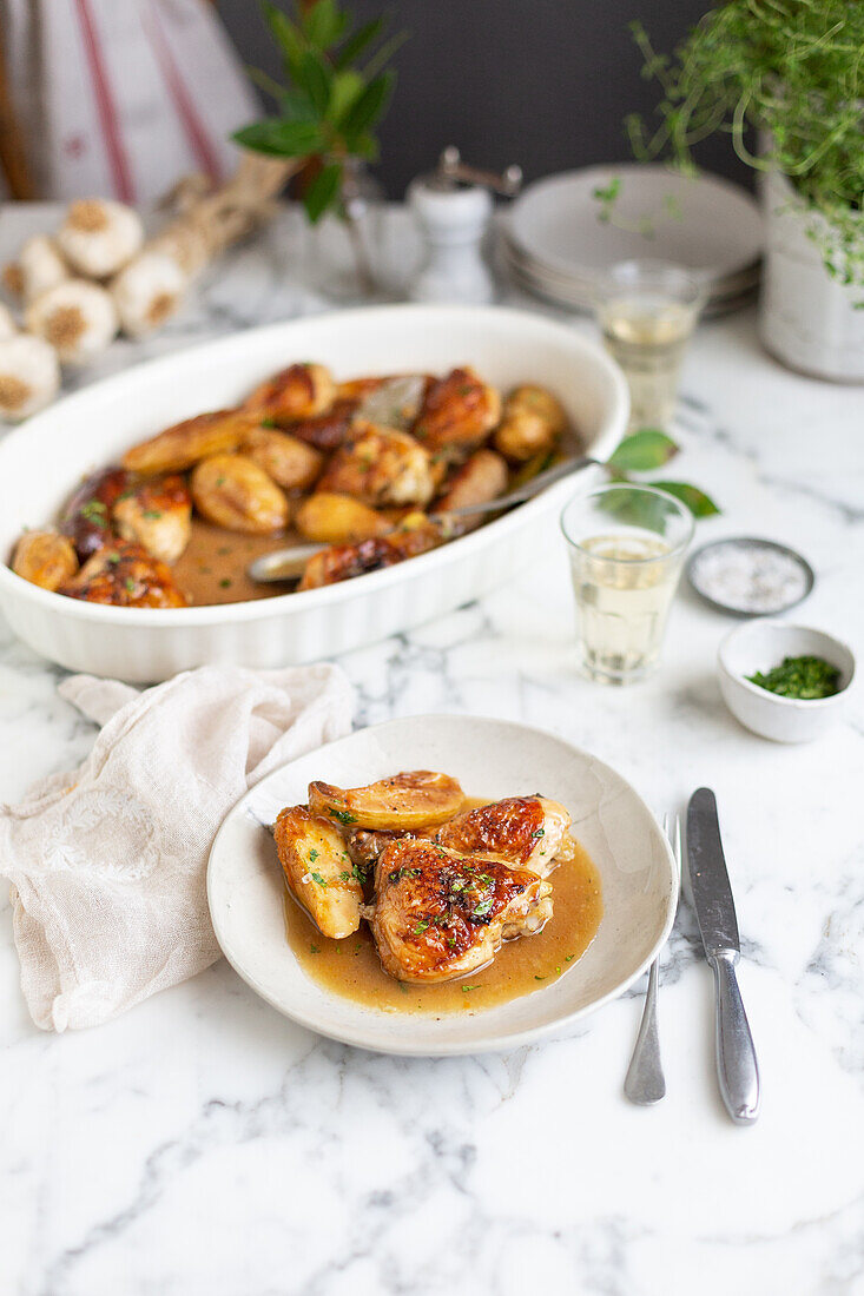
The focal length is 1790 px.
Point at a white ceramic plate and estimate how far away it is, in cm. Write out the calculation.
Pixel: (480, 774)
Opposite edges: (208, 898), (674, 867)
Span in pixels = √((674 - 208)² + (898 - 867)²) = 467 px
True span ≈ 24.3 cm
Distance from the camera = focal length × true span / span in pixels = 1790 × 24.3 / 467 = 93.1 cm
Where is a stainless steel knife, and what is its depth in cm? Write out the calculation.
Pixel: (721, 957)
Opposite edges: (698, 791), (745, 1123)
Span in pixels = √((745 - 698)² + (1123 - 791)²) = 335 px
True span ≈ 17.3 cm
Distance from the camera = focal length × true span / span in pixels = 1790 × 17.3 / 335 = 92.4 cm
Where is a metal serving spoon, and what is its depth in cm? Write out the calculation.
Pixel: (527, 491)
Opposite edges: (249, 577), (597, 463)
Span in pixels = √((597 - 249)² + (577 - 463)²) = 366 px
True span ≈ 24.0 cm
Distance from the camera = focal length × true span / span in pixels = 1790 × 24.0 / 366 = 117.4 cm
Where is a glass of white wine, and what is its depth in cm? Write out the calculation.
Pixel: (622, 575)
Opposite edges: (615, 682), (631, 488)
Span in pixels = √((631 - 615)² + (682 - 488)²) = 195 px
True span ≈ 12.0 cm
Distance from the camera = focal length × true span / span in pixels = 1790 × 12.0 / 195 = 110.2 cm
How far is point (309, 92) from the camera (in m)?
1.43
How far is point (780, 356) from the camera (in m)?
1.43
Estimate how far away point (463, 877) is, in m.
0.89
